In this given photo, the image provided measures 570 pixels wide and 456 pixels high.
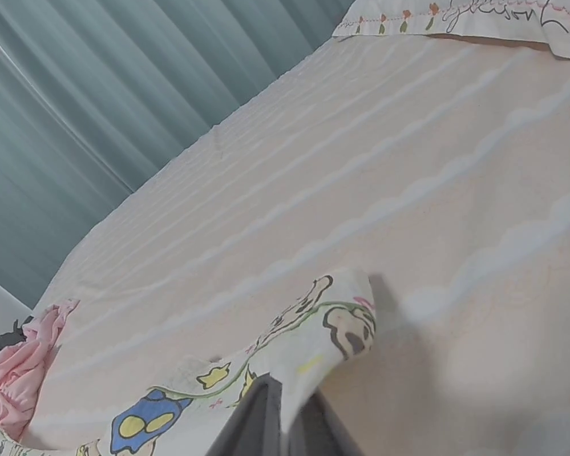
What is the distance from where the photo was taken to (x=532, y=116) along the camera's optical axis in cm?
15.2

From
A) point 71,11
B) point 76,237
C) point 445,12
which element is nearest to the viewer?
point 445,12

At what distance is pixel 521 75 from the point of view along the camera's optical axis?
18.3 centimetres

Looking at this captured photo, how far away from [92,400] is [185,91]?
129.3 centimetres

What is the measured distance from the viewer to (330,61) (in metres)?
0.611

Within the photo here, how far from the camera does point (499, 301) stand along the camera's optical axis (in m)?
0.105

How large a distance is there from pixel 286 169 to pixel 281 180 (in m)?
0.018

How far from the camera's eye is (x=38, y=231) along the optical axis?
1547 mm

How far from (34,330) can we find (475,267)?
0.733 metres

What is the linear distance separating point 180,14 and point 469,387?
1.441 meters

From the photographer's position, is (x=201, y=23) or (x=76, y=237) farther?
(x=76, y=237)

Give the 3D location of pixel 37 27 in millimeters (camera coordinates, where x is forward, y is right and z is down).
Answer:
(939, -1153, -935)

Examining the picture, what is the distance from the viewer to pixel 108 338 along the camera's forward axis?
31.4 cm

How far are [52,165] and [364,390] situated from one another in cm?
182.8

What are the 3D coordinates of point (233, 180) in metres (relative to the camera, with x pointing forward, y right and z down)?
(0.426, -0.076, -0.069)

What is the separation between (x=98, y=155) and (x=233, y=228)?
1.414 meters

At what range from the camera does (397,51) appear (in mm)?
387

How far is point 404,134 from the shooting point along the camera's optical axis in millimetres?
232

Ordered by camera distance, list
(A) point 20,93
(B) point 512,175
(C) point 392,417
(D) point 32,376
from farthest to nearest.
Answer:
(A) point 20,93, (D) point 32,376, (B) point 512,175, (C) point 392,417

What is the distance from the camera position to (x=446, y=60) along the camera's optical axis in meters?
0.275

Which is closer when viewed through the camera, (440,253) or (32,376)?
(440,253)

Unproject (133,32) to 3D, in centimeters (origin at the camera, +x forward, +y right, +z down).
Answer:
(104.6, -65.9, -85.0)

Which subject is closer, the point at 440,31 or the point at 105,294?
the point at 440,31
